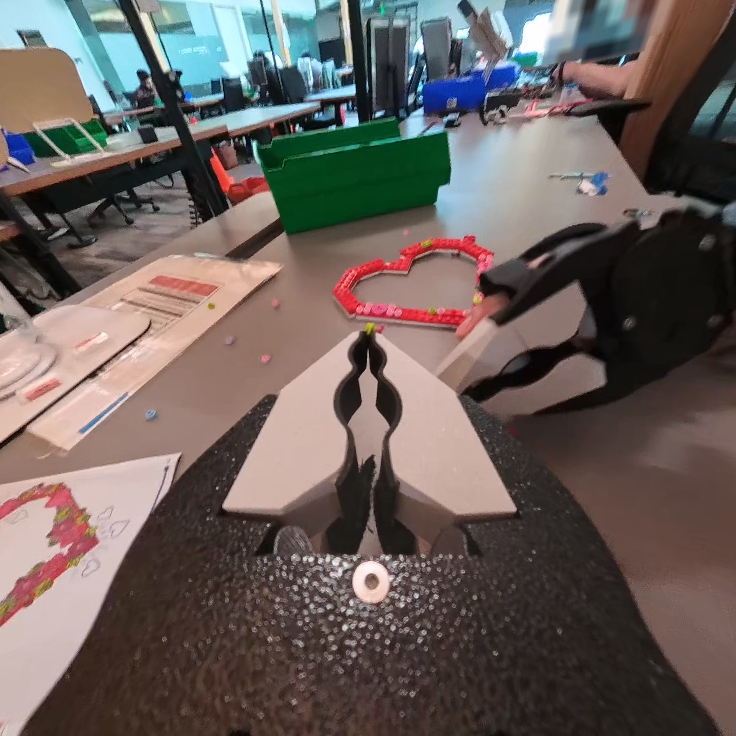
Along the camera's viewing axis, point <297, 95> is 152.5 inches out.
The depth of the table at <518, 191> is 21.7 inches.
The camera sees point <729, 240> at a depth of 5.3 inches.
